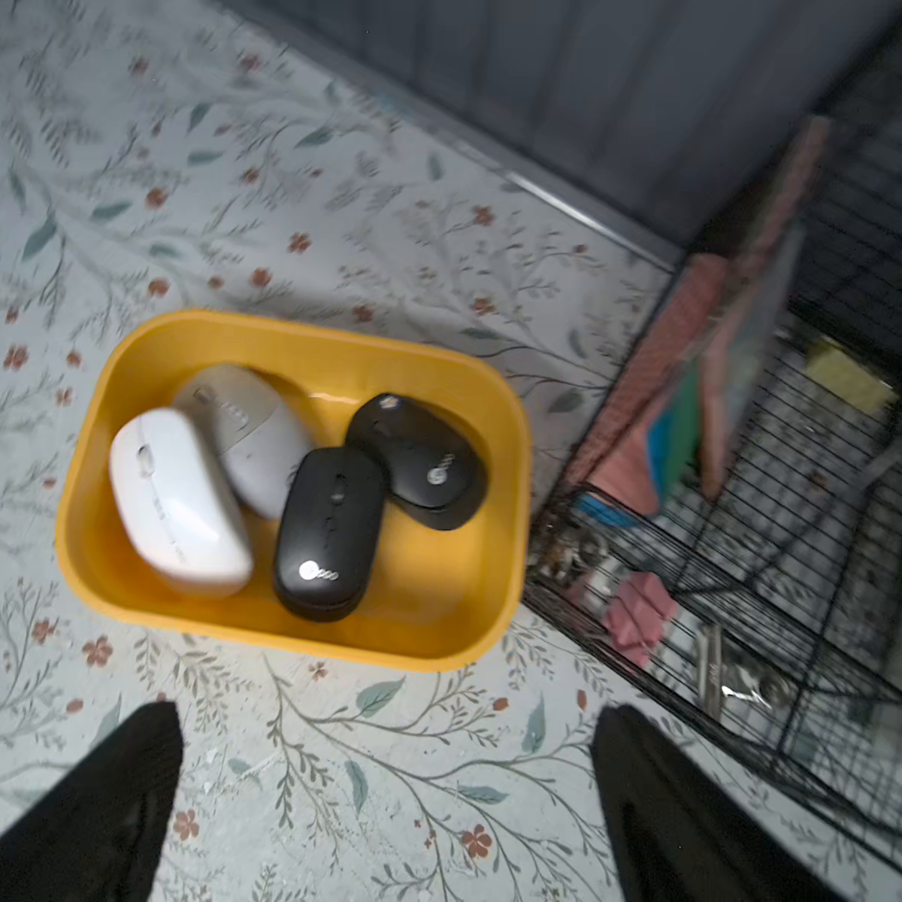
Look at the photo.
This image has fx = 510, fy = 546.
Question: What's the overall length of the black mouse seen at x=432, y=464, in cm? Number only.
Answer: 9.4

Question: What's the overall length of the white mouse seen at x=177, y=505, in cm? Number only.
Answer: 10.1

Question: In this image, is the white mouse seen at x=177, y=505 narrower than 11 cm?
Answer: yes

